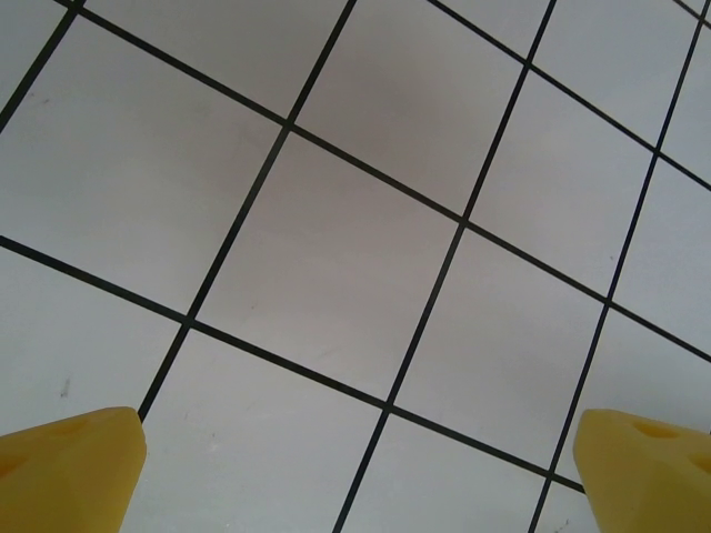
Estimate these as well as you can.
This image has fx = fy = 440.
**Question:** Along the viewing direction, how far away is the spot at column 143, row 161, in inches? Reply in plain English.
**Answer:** The z-distance from the camera to the spot at column 143, row 161 is 7.4 inches.

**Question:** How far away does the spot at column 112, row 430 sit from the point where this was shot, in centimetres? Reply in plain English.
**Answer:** Along the camera's viewing axis, the spot at column 112, row 430 is 8.4 centimetres out.

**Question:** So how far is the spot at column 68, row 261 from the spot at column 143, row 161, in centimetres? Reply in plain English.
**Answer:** Measured in 3D, the distance from the spot at column 68, row 261 to the spot at column 143, row 161 is 5.1 centimetres.

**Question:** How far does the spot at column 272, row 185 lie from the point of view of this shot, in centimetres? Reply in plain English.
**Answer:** In this image, the depth of the spot at column 272, row 185 is roughly 20.2 centimetres.

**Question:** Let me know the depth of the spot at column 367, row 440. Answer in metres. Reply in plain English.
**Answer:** The distance from the camera to the spot at column 367, row 440 is 0.205 metres.

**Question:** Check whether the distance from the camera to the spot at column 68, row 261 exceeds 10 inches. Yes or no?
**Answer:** no

